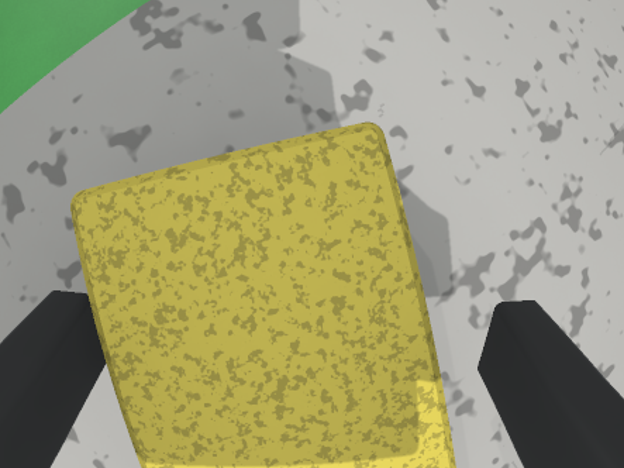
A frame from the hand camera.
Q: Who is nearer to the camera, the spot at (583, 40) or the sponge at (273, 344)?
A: The sponge at (273, 344).
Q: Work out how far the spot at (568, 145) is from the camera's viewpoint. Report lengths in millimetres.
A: 113 millimetres.
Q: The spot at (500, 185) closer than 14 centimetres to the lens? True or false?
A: True.
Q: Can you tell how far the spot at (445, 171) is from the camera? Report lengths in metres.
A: 0.109 metres.
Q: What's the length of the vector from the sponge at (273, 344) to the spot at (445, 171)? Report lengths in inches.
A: 2.5 inches.
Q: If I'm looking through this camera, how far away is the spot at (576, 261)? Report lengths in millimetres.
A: 112 millimetres.
